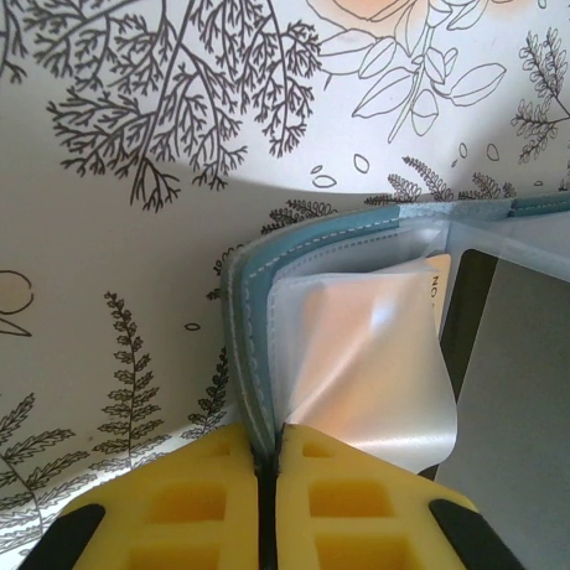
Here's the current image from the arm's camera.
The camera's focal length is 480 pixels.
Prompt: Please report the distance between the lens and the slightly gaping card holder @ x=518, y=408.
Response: around 109 mm

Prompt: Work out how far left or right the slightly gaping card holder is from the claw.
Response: 57 mm to the right

